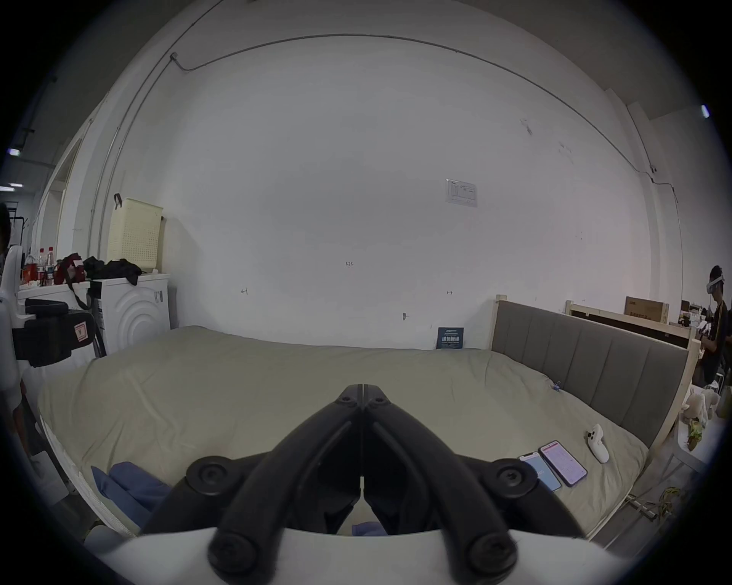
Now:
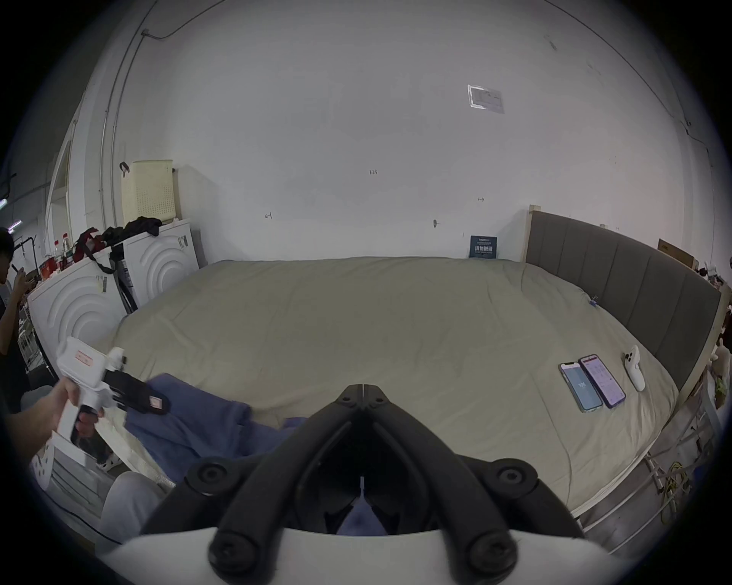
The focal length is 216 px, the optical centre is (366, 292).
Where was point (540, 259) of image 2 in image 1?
[505, 348]
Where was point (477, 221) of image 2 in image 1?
[445, 313]
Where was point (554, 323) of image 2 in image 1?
[515, 416]
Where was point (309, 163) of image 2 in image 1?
[289, 247]
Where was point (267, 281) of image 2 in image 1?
[236, 362]
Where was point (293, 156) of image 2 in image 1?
[276, 236]
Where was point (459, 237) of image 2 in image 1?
[427, 329]
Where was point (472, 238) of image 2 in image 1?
[440, 329]
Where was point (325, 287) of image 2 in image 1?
[293, 379]
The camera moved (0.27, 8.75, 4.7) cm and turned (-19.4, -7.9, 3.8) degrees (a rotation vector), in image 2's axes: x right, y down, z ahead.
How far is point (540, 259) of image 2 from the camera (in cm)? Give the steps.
Same point in image 1: (505, 348)
Lens distortion: too large to triangulate
Estimated depth ≈ 88.5 cm
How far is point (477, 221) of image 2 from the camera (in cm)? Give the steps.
Same point in image 1: (445, 313)
Lens distortion: too large to triangulate
Estimated depth ≈ 108.2 cm
